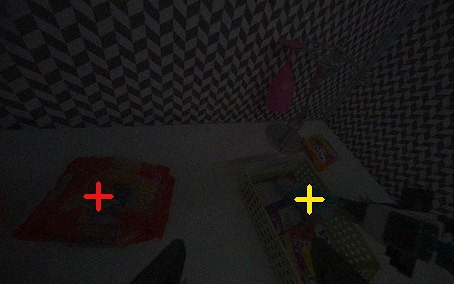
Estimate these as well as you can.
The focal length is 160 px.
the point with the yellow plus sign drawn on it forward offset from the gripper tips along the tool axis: 6.3 inches
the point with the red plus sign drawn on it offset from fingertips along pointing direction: 5.6 inches
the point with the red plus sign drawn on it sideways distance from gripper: left 9.3 inches
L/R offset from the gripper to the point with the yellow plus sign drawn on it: right 5.1 inches
